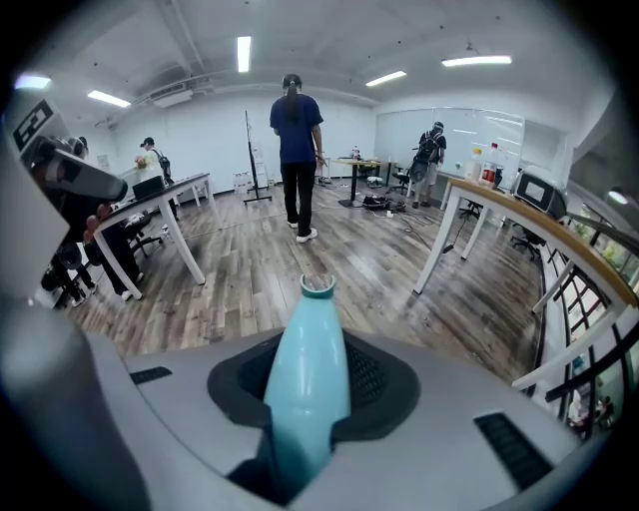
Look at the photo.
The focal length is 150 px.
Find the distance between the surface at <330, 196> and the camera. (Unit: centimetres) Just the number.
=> 305.5
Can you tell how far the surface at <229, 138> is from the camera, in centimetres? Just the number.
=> 321.5
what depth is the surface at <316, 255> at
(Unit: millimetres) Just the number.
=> 1344
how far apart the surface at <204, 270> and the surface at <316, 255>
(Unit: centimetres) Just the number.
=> 104.9
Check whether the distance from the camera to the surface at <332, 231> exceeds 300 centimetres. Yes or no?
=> No.
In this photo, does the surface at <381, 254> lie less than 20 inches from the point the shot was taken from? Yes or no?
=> No.
